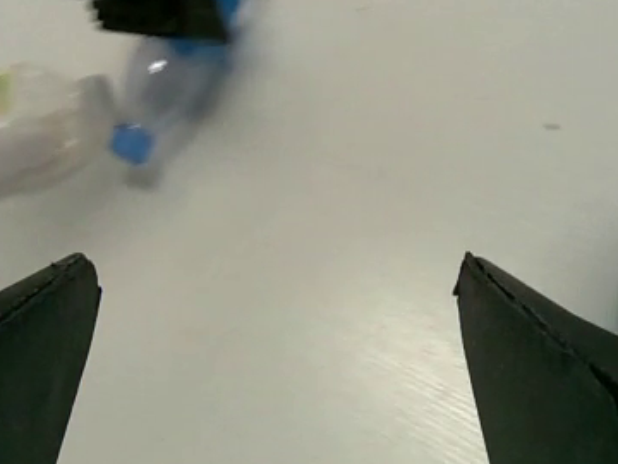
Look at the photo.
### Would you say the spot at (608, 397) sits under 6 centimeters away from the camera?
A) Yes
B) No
B

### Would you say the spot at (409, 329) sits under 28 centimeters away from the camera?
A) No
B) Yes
A

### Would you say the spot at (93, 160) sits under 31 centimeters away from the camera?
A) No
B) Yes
A

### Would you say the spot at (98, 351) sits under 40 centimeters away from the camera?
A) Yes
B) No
B

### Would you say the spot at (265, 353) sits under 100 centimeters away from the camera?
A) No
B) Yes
B

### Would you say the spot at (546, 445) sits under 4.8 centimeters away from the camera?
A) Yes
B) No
B

